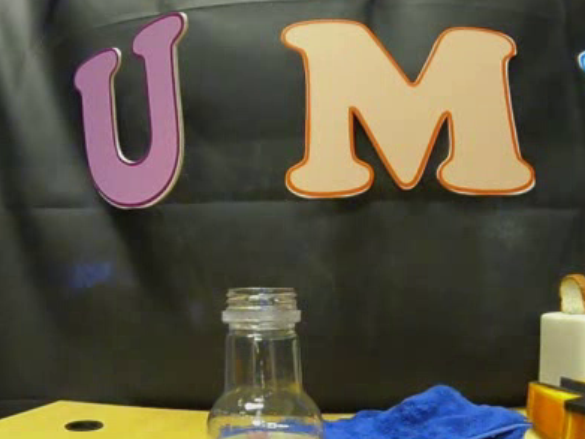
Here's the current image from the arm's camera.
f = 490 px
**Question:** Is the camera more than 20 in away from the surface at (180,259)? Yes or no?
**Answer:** yes

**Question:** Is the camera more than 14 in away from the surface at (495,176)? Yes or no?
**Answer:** yes

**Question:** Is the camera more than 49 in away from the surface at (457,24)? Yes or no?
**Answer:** no

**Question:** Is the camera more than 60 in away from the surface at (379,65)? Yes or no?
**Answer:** no

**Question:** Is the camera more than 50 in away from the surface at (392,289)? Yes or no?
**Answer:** no

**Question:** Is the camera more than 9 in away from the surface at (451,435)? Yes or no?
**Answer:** yes

